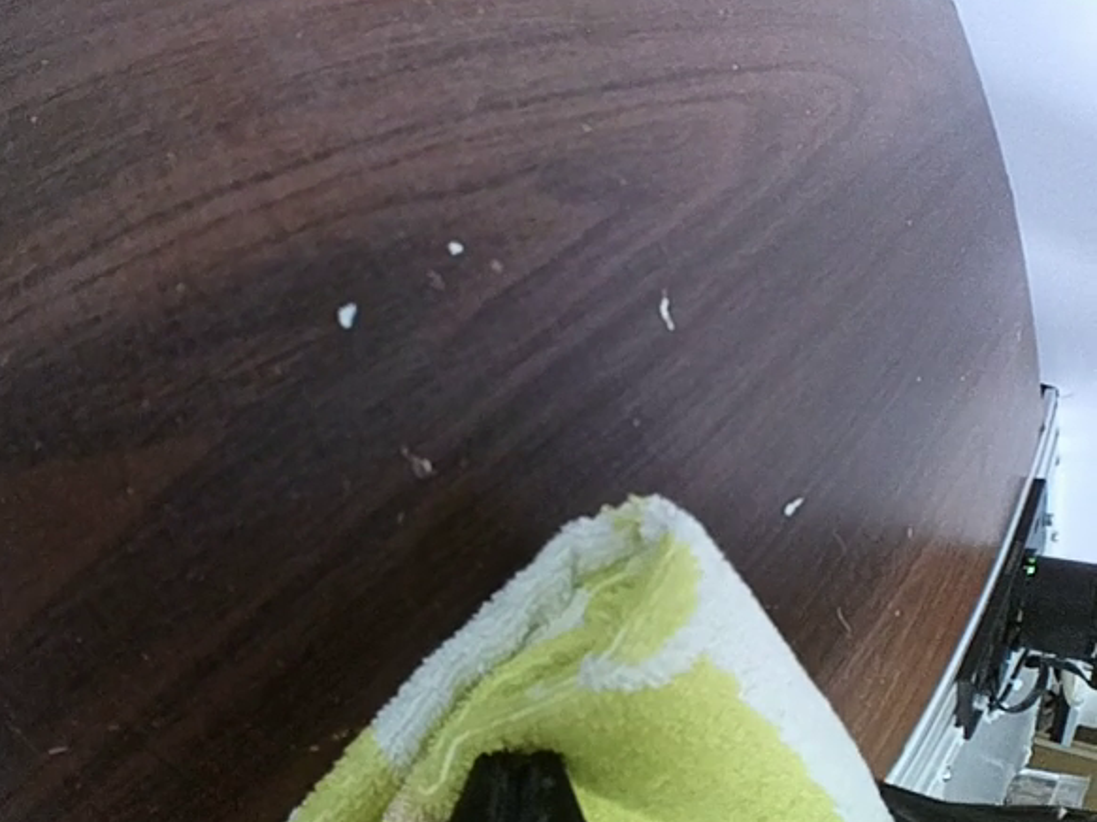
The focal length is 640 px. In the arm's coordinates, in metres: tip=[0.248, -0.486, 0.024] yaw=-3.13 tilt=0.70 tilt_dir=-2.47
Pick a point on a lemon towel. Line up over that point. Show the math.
Lemon towel: pixel (630, 658)
Where the gripper would land: (468, 740)
Gap right in the image ~ 0.003 m
Gap up in the image ~ 0.026 m
Image right, in the arm's axes = (cos(yaw), sin(yaw)) = (cos(-3.13), sin(-3.13)) = (-1.000, -0.012)
Image up, in the arm's axes = (-sin(yaw), cos(yaw)) = (0.012, -1.000)
Move = gap right * image right + gap up * image up = 0.003 * (-1.000, -0.012) + 0.026 * (0.012, -1.000) = (-0.003, -0.026) m
New position = tip + move = (0.248, -0.486) + (-0.003, -0.026) = (0.245, -0.512) m
Distance to move = sqrt((-0.003)**2 + (-0.026)**2) = 0.026 m
Lined up before moving (within 0.02 m)? 0.026 >= 0.02, so no
